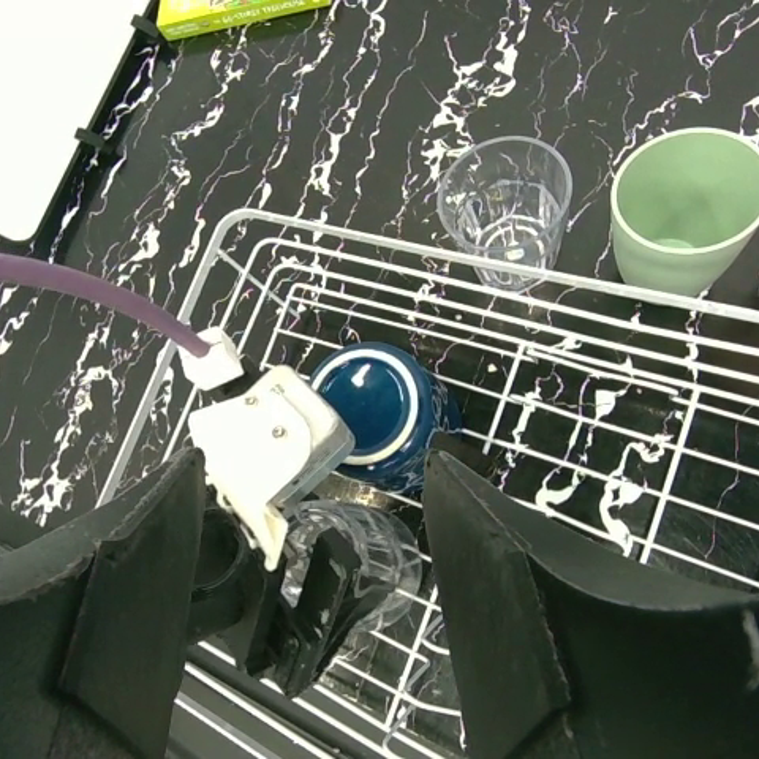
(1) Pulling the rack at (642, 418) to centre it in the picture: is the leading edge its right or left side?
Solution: Left
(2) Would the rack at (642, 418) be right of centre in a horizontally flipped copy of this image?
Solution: No
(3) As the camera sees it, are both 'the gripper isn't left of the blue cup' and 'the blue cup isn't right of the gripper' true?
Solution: No
